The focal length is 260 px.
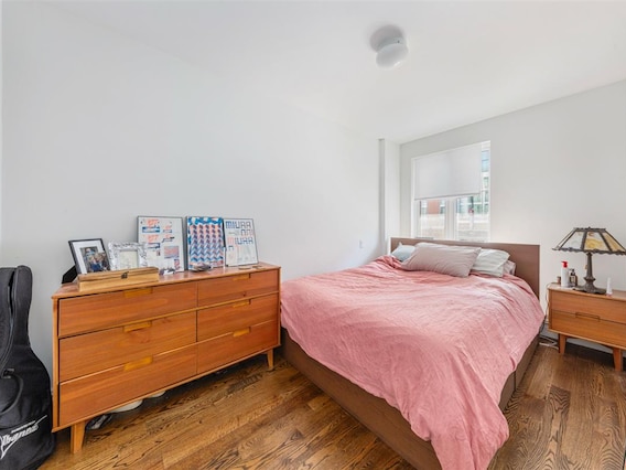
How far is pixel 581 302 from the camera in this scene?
2.10 metres

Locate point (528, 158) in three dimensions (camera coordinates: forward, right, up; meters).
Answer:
(2.71, 2.34, 0.83)

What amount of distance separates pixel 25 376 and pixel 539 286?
386cm

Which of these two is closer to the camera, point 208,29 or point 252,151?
point 208,29

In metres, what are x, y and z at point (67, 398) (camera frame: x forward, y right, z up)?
(1.32, -1.19, -0.80)

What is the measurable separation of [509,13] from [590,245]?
189 cm

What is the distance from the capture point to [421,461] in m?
1.15

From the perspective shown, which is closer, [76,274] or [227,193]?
[76,274]

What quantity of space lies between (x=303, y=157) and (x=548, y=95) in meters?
2.49

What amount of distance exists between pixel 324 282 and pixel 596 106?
2989mm

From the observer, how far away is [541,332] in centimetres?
260

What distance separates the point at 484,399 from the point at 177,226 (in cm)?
216

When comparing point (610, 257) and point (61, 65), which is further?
point (610, 257)

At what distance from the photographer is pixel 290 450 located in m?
1.35

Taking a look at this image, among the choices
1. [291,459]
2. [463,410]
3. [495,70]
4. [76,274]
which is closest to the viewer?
[463,410]

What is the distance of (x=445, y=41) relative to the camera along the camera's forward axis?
1.79 metres

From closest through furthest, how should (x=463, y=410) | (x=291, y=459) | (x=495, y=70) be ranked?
1. (x=463, y=410)
2. (x=291, y=459)
3. (x=495, y=70)

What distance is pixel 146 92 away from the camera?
6.40 feet

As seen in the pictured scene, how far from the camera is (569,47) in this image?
1810 millimetres

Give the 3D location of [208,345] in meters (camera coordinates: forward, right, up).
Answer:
(1.77, -0.69, -0.74)

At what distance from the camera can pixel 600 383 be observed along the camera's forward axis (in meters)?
1.78

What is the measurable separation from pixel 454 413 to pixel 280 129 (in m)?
2.60

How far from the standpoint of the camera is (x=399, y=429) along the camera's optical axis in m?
1.25
